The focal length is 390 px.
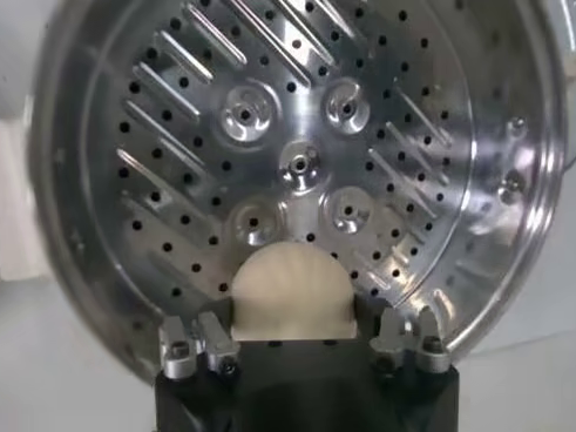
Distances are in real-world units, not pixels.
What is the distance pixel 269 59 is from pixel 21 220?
0.560 feet

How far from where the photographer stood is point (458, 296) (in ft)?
0.891

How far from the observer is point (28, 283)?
0.386 metres

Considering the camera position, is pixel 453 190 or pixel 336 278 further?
pixel 453 190

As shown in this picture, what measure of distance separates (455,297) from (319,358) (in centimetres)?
15.9

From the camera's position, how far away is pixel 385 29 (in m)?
0.266

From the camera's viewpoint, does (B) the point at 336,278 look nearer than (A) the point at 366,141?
Yes

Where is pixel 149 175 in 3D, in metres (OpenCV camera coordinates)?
(-0.089, -0.026, 0.249)

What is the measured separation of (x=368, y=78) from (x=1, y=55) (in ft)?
1.048

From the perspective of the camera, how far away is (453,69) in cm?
27.9

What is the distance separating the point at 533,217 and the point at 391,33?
0.508 ft

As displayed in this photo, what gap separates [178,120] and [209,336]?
5.68 inches

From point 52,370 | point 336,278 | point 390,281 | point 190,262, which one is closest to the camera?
point 336,278

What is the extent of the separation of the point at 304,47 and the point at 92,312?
0.203 meters

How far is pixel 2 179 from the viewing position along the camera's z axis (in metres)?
0.193

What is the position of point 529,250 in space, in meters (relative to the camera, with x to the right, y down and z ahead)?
(0.156, 0.022, 0.249)

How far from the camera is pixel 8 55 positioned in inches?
13.46

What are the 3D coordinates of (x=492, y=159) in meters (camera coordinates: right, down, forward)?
(0.149, -0.041, 0.283)

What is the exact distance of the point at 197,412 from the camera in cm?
12.1

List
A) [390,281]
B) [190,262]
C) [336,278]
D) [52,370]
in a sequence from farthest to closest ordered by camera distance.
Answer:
[52,370]
[390,281]
[190,262]
[336,278]

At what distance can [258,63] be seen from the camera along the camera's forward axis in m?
0.252

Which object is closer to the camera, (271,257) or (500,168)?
(271,257)

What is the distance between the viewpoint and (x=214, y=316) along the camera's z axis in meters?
0.187
